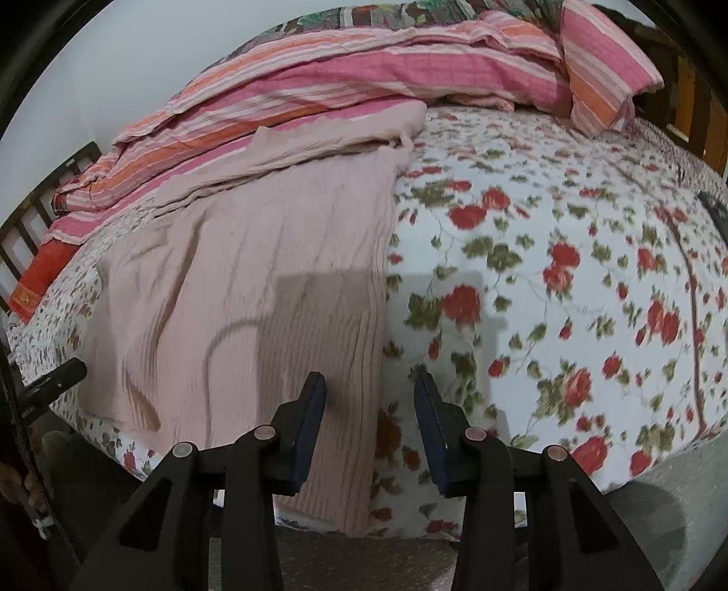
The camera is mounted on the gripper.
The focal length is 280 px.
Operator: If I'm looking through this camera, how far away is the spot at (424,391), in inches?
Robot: 4.0 inches
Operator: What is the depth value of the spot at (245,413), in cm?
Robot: 12.8 centimetres
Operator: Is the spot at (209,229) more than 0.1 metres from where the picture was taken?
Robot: yes
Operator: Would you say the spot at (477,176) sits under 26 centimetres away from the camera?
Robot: yes
